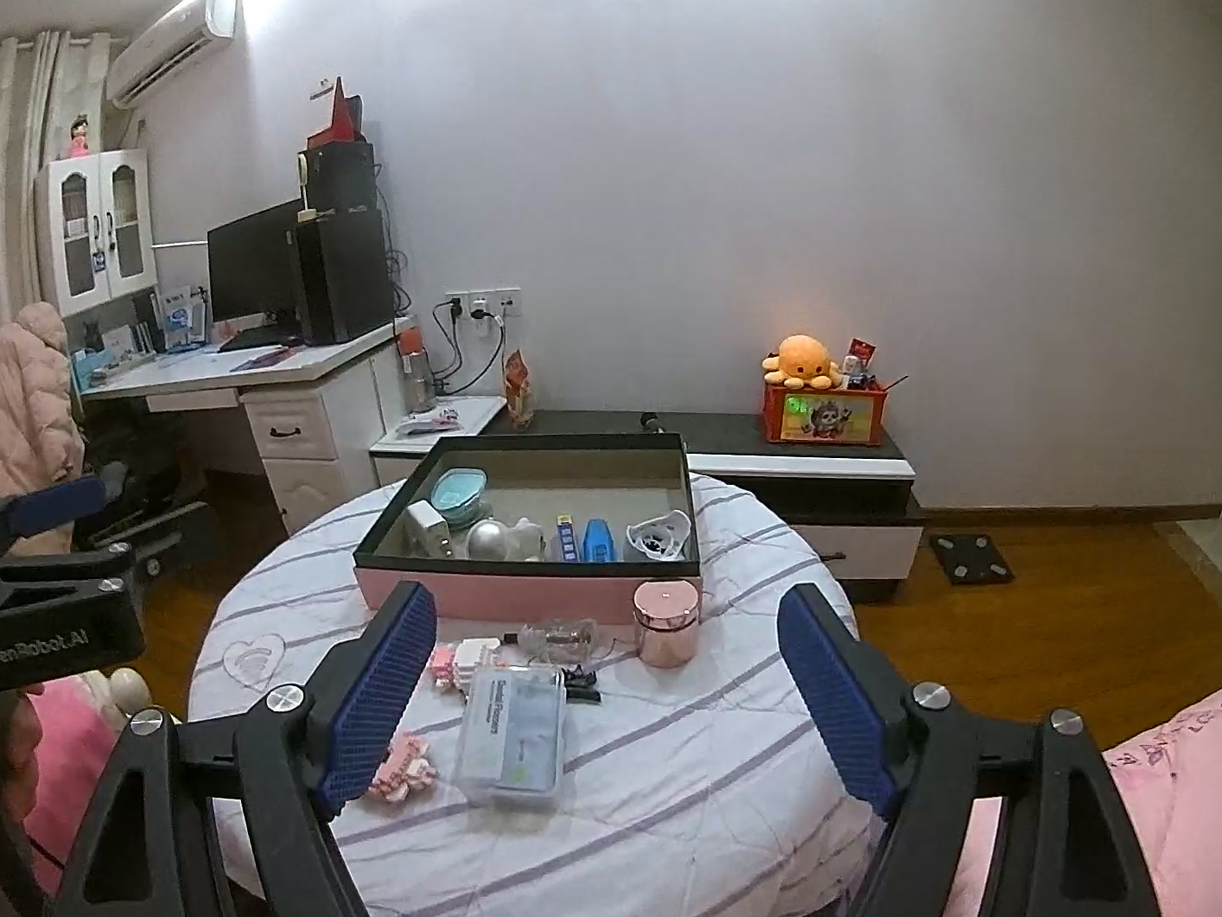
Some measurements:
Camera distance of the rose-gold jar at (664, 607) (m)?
The camera is 0.348 m from the rose-gold jar at (664, 607).
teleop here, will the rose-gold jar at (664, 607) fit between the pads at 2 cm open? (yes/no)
No.
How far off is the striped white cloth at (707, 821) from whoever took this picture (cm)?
I'd estimate 24.0 cm.
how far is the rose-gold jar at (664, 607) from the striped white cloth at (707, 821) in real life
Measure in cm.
I'd say 14.8 cm.
